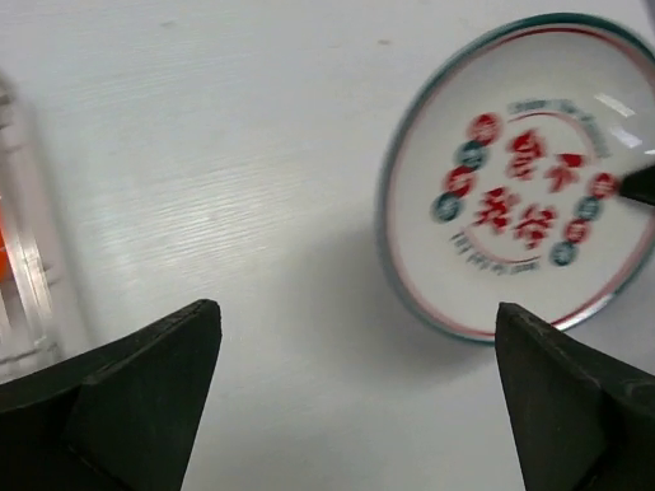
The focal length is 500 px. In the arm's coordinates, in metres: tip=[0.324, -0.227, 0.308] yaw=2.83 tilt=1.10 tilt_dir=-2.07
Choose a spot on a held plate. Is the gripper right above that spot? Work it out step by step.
Held plate: at (523, 176)
Spot straight below the gripper: (249, 334)
Error right in the image ≈ 0.142 m
Error up in the image ≈ 0.094 m
Image right, in the arm's axes = (cos(yaw), sin(yaw)) = (cos(2.83), sin(2.83)) = (-0.952, 0.307)
Image up, in the arm's axes = (-sin(yaw), cos(yaw)) = (-0.307, -0.952)
Move = error right · image right + error up · image up = 0.142 · (-0.952, 0.307) + 0.094 · (-0.307, -0.952) = (-0.164, -0.046) m
Target = tip + move = (0.324, -0.227) + (-0.164, -0.046) = (0.160, -0.273) m
Length of the move = √((-0.164)² + (-0.046)²) = 0.170 m
Lined up (within 0.02 m)? 0.170 ≥ 0.02, so no
